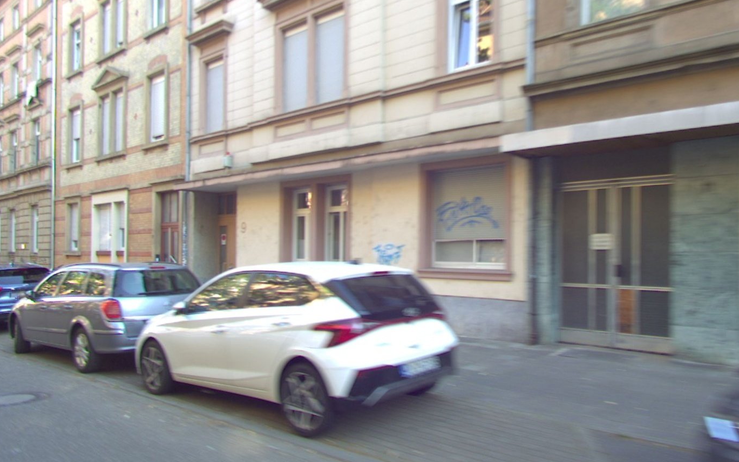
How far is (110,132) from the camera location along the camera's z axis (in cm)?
2017

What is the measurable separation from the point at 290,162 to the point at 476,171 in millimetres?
5055

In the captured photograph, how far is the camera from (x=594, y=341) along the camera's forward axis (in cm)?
835

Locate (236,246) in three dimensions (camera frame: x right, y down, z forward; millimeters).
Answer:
(-3512, 410, 14682)

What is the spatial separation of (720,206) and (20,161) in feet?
96.7

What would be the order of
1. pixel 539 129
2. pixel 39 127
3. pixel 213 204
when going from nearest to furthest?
pixel 539 129, pixel 213 204, pixel 39 127

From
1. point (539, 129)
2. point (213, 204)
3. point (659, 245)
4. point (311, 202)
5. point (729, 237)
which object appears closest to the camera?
point (729, 237)

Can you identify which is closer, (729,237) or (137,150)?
(729,237)

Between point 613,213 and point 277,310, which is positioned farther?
point 613,213

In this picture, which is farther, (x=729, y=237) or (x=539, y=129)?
(x=539, y=129)

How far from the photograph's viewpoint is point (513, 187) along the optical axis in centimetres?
897

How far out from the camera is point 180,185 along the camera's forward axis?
1546 centimetres

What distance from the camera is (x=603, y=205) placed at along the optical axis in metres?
8.29

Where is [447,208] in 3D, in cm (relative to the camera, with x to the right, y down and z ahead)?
(150, -42, 1028)

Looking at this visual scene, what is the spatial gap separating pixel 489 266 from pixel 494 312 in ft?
3.06

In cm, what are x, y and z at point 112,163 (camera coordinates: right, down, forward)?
(-921, -235, 2020)

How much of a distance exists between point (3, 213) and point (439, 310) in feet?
99.2

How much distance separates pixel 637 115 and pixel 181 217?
13.2 m

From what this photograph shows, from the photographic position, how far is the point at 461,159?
976 centimetres

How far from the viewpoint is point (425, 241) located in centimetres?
1030

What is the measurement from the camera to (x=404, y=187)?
1066 centimetres

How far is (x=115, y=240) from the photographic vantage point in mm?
19873

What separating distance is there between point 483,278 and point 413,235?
178cm
